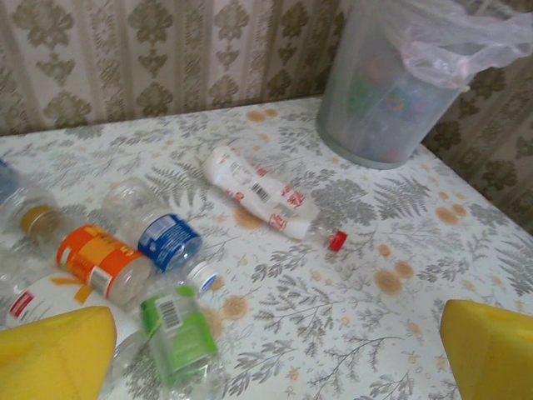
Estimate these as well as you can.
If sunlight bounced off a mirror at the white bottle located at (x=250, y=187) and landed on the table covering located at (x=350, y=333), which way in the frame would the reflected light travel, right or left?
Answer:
Right.
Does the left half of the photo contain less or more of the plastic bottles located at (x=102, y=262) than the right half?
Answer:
More.
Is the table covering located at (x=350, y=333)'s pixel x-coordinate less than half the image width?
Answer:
No.
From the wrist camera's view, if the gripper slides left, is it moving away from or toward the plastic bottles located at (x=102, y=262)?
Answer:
Toward.
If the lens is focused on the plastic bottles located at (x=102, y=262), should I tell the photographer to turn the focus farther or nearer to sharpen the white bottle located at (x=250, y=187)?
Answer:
Farther.
